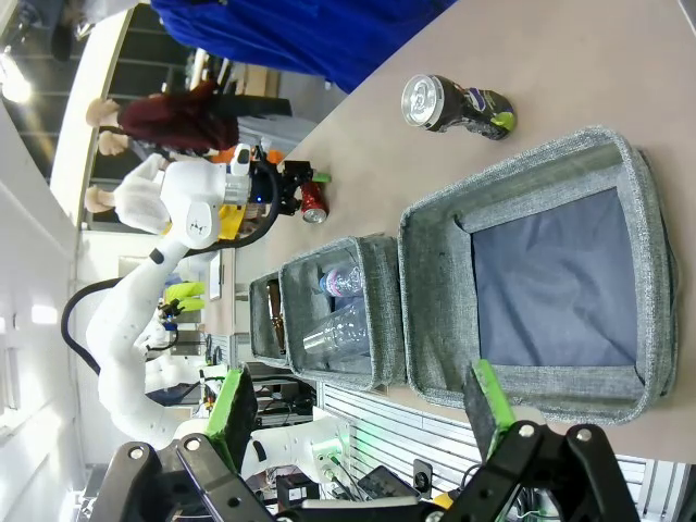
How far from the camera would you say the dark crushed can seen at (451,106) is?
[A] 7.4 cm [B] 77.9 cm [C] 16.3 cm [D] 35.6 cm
D
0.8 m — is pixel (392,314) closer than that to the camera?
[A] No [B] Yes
B
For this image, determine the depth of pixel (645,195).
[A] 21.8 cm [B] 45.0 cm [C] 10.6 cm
A
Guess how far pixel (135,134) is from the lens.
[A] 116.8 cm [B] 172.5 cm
B
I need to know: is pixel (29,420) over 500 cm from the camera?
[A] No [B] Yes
A
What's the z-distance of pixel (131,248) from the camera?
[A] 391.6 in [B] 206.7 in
B
